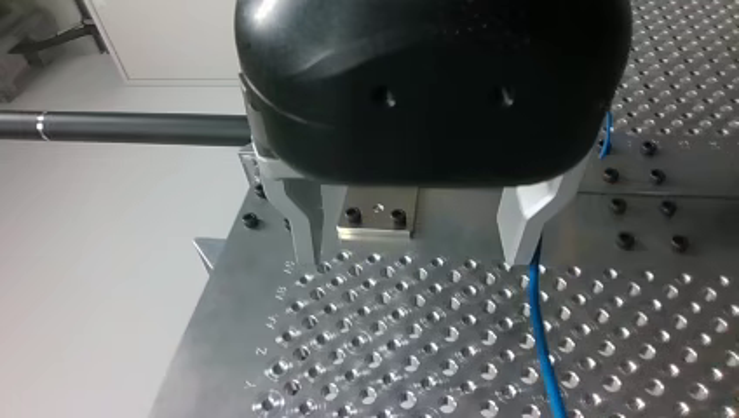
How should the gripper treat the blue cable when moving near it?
It should move slowly and avoid pinching or snagging the cable.
Are the camera and the point at (x=375, y=215) more than 0.6 metres apart?
No
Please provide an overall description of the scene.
A black gripper with two pale fingers is positioned above a metal plate covered in rows of holes. A blue cable runs across the plate, and dark bolts are fastened into several parts of the metal surface. A pale floor and a dark horizontal tube are visible on the left.
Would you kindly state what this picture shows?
The picture shows a two-fingered robotic gripper over a perforated metal work surface with a blue cable lying across it.
